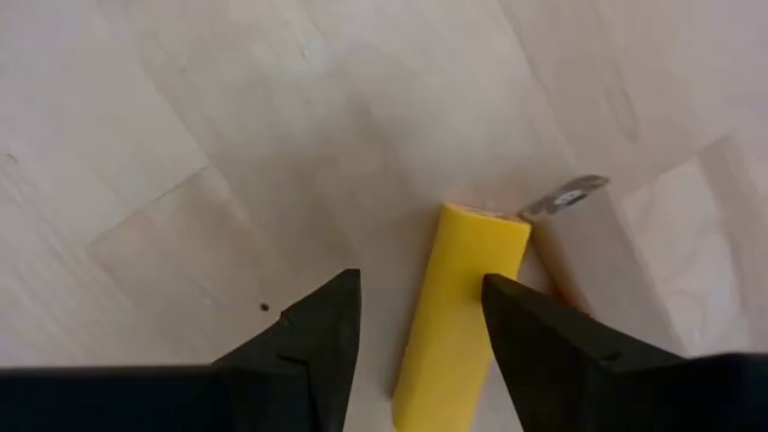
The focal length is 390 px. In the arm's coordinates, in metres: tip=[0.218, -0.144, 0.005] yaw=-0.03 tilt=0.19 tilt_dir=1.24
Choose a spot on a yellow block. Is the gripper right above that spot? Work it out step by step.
Yellow block: at (462, 299)
Going straight down, the gripper lands at: (418, 274)
Gap right in the image ≈ 0.012 m
Gap up in the image ≈ -0.006 m
Image right, in the arm's axes = (cos(yaw), sin(yaw)) = (cos(-0.03), sin(-0.03)) = (1.000, -0.030)
Image up, in the arm's axes = (-sin(yaw), cos(yaw)) = (0.030, 1.000)
Move = gap right × image right + gap up × image up = 0.012 × (1.000, -0.030) + (-0.006) × (0.030, 1.000) = (0.012, -0.006) m
New position = tip + move = (0.218, -0.144) + (0.012, -0.006) = (0.230, -0.150) m
Length of the move = √(0.012² + (-0.006)²) = 0.013 m
Lined up (within 0.02 m)? 0.013 < 0.02, so yes
